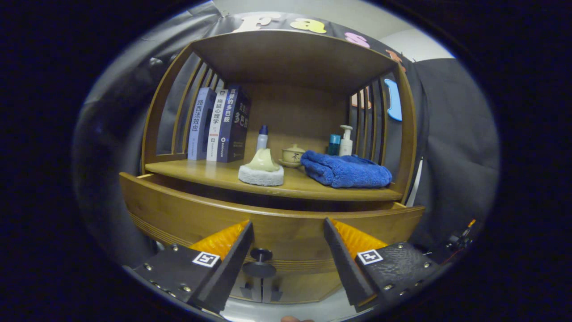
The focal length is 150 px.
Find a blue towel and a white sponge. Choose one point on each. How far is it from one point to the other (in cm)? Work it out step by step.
Blue towel: pixel (348, 171), depth ≈ 24.0 cm
White sponge: pixel (255, 177), depth ≈ 21.3 cm
Offset in the image plane ≈ 15.4 cm
Depth offset = 24.0 − 21.3 = 2.7 cm
Total distance = √(offset in the image plane² + depth offset²) = √(15.4² + 2.7²) = 15.6 cm
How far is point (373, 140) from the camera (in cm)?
36.2
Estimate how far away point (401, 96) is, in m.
0.225
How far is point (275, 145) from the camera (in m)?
0.546
